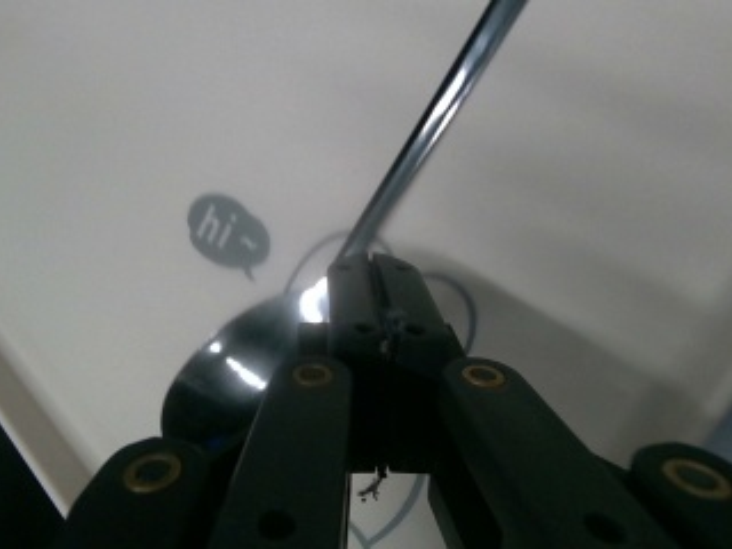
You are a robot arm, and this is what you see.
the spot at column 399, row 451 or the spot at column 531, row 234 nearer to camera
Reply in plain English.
The spot at column 399, row 451.
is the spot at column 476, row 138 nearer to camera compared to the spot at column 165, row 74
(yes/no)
yes
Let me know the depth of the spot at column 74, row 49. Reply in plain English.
Its depth is about 18.3 centimeters.
